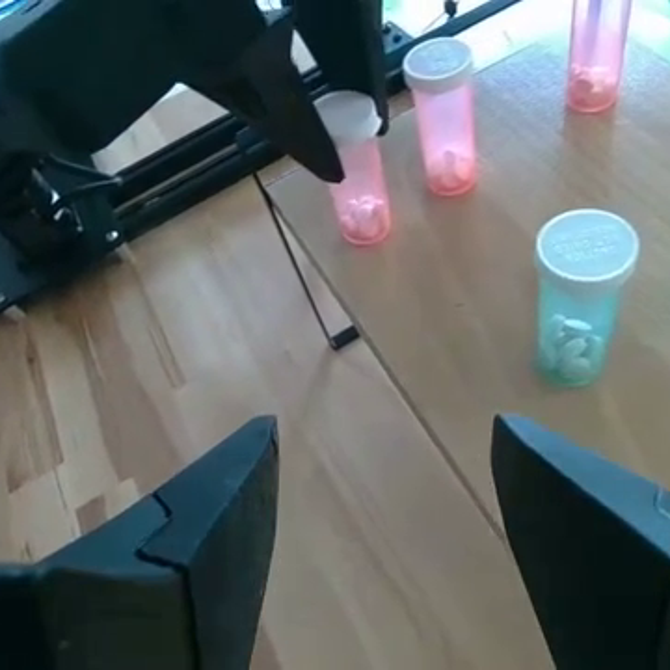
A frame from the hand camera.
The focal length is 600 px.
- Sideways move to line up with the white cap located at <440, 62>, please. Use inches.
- Estimate: 1.1 in to the right.
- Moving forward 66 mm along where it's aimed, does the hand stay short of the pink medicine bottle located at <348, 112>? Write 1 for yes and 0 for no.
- 1
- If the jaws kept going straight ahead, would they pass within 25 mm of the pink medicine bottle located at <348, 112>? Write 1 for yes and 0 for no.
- 0
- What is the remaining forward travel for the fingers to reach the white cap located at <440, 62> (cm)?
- The white cap located at <440, 62>: 15.4 cm.
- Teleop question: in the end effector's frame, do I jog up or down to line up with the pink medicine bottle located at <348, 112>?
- Shift up.
